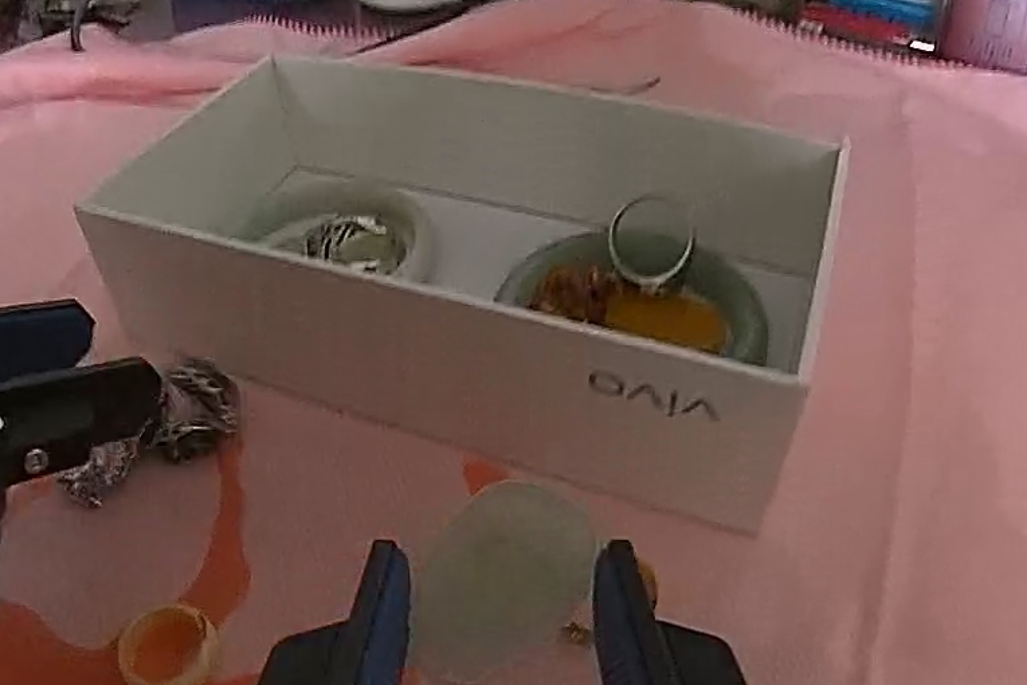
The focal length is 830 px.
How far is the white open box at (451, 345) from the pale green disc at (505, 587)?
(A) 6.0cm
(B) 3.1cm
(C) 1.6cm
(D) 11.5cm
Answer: (A)
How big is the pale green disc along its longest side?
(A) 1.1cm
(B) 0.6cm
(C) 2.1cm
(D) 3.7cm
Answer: (D)
